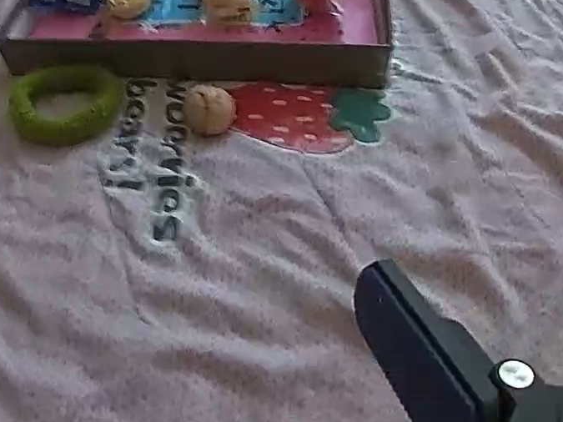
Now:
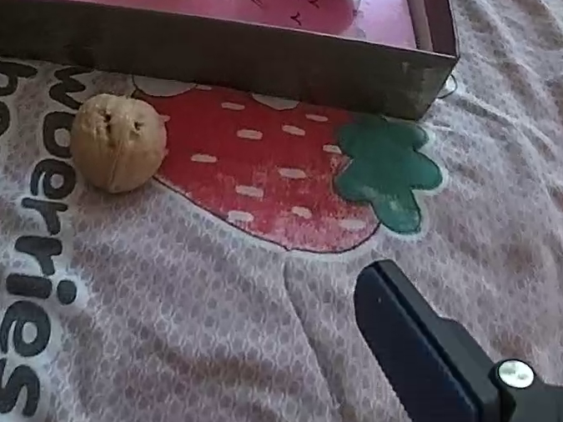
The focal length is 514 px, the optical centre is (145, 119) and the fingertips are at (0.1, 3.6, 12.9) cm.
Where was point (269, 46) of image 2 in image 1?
[287, 54]
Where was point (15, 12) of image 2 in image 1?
[137, 52]
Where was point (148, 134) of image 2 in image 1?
[225, 102]
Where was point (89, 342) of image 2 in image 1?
[203, 201]
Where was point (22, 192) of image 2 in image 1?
[159, 141]
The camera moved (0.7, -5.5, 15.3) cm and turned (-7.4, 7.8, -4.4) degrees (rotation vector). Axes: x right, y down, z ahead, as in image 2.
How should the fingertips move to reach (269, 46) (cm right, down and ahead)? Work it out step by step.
Same point in image 1: (287, 54)
Lens distortion: small
Without the rotation = (287, 54) rotated by (7.4, -7.8, 4.4) degrees = (223, -4)
Disparity in y = -4 - 46 = -50 px
Pixels from centre = -4 - 119 = -123 px
Depth = (focal length · move down - pixels from centre · move ahead) / disparity = (514 · (-5.5) - (-123) · 15.3) / (-50) = (-2827 - (-1881.9)) / (-50) = -945.1 / (-50) = 18.9 cm
Right of the camera ≈ 4.7 cm
Down from the camera ≈ -2.8 cm
From the fingertips = (right, down, depth) - fingertips = (4.7, -2.8, 18.9) - (0.1, 3.6, 12.9) = (4.6, -6.4, 6.0) cm
If I closed now, would that point be between the fingertips? no
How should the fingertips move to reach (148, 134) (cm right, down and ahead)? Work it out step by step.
Same point in image 1: (225, 102)
Lens distortion: small
Without the rotation = (225, 102) rotated by (7.4, -7.8, 4.4) degrees = (159, 39)
Disparity in y = 39 - 134 = -95 px
Pixels from centre = 39 - 119 = -80 px
Depth = (focal length · move down - pixels from centre · move ahead) / disparity = (514 · (-5.5) - (-80) · 15.3) / (-95) = (-2827 - (-1224)) / (-95) = -1603 / (-95) = 16.9 cm
Right of the camera = (x - centre x) · depth / focal length = (148 - 145) · 16.9 / 514 = 0.1 cm
Down from the camera = (y - centre y) · depth / focal length = (134 - 119) · 16.9 / 514 = 0.5 cm
From the fingertips = (right, down, depth) - fingertips = (0.1, 0.5, 16.9) - (0.1, 3.6, 12.9) = (0.0, -3.1, 4.0) cm
If I closed now, would that point be between the fingertips? no
